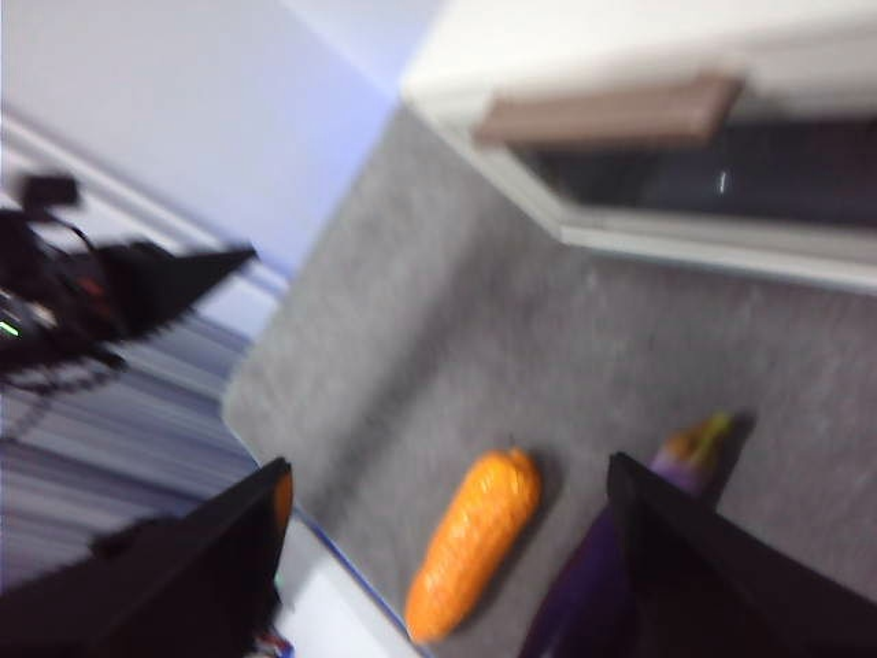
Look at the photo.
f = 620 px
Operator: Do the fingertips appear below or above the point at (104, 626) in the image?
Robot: above
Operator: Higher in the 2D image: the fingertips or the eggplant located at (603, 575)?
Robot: the fingertips
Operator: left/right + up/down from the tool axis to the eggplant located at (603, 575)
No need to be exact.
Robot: 81 millimeters right, 168 millimeters down
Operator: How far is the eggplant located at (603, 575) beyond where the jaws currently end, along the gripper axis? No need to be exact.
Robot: approximately 153 millimeters
